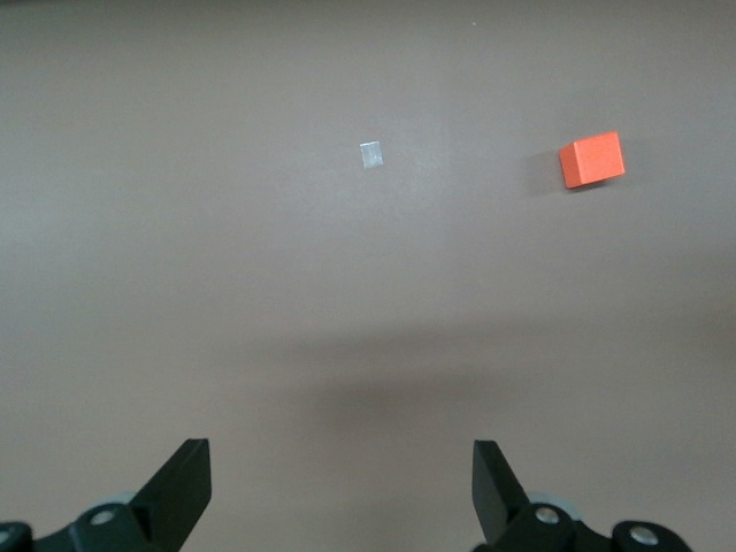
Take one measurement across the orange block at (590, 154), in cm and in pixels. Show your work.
True size ≈ 4.9 cm
Edge pixels: (587, 138), (597, 181)
Apparent size = √((597 − 587)² + (181 − 138)²) = 44 px
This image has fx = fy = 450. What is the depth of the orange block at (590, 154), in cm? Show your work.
Depth = focal length × true size / apparent size = 450 × 4.9 / 44 = 50.1 cm
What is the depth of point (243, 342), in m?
0.585
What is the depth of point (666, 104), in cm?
52.9
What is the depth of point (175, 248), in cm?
57.9
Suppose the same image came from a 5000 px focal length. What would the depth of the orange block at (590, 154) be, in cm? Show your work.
Depth = focal length × true size / apparent size = 5000 × 4.9 / 44 = 556.8 cm
